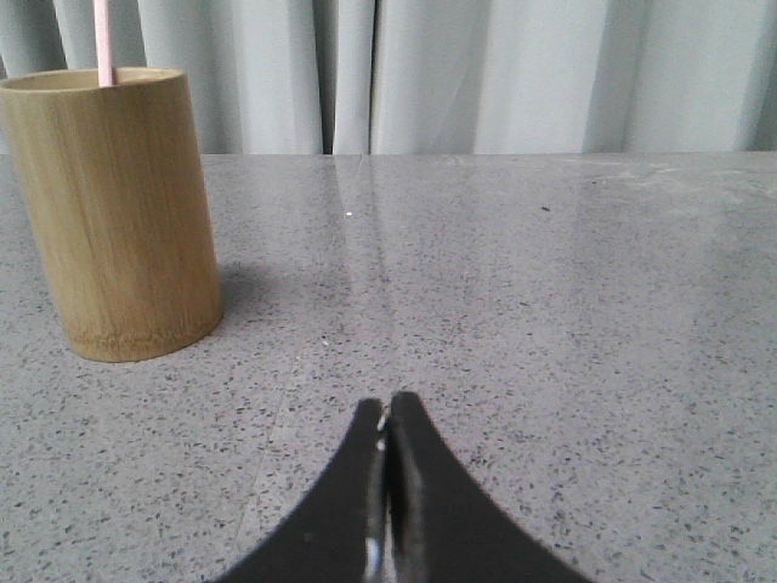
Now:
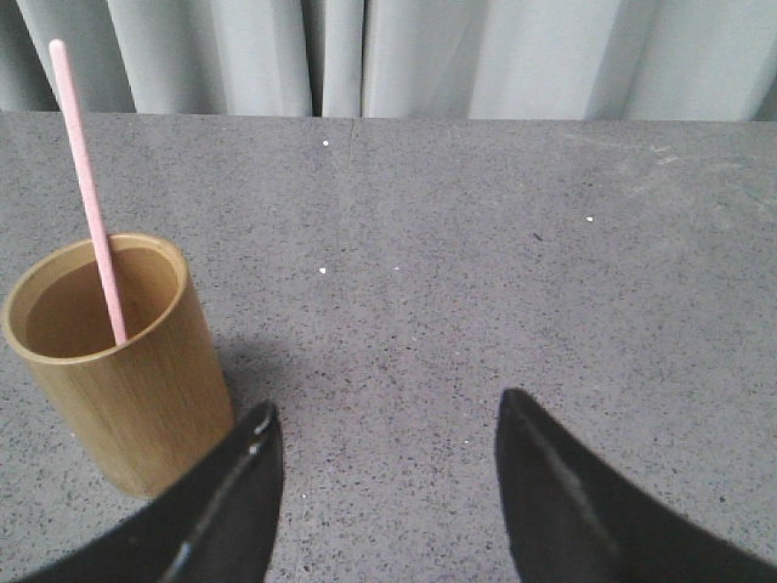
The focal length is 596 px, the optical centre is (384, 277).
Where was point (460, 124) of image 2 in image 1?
[464, 156]
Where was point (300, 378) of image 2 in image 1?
[297, 286]
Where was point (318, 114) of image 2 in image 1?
[329, 152]
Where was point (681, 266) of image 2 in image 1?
[697, 222]
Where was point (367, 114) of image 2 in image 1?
[375, 152]
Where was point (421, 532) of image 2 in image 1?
[429, 383]
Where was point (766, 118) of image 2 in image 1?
[759, 152]
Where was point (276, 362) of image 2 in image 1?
[272, 277]
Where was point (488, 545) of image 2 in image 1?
[509, 392]
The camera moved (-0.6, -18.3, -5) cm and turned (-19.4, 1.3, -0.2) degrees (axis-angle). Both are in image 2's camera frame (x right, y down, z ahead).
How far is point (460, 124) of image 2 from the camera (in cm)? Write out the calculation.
In image 1: (464, 156)
Lens distortion: small
With the camera's turn undone = (464, 156) rotated by (19.4, -1.3, 0.2) degrees = (461, -78)
Shift in y = -78 - 124 = -202 px
Pixels from centre = -78 - 277 = -355 px
Depth = (focal length * move down - pixels from centre * move ahead) / shift = (596 * (-18.3) - (-355) * (-5)) / (-202) = (-10906.8 - 1775) / (-202) = -12681.8 / (-202) = 62.8 cm
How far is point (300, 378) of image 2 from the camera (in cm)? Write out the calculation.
In image 1: (297, 286)
Lens distortion: small
With the camera's turn undone = (297, 286) rotated by (19.4, -1.3, 0.2) degrees = (278, 76)
Shift in y = 76 - 378 = -302 px
Pixels from centre = 76 - 277 = -201 px
Depth = (focal length * move down - pixels from centre * move ahead) / shift = (596 * (-18.3) - (-201) * (-5)) / (-302) = (-10906.8 - 1005) / (-302) = -11911.8 / (-302) = 39.4 cm
